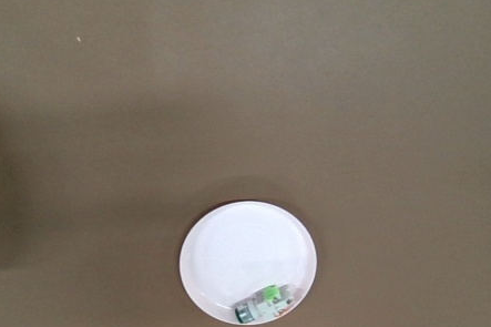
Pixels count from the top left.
1. To reach the small green-and-silver component in this image, which way should the plate located at (247, 246) go vertically? Answer in JSON.
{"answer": "down"}
2. Is the small green-and-silver component too wide to fit in the gripper, which opens to 2cm? Answer in JSON.
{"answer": true}
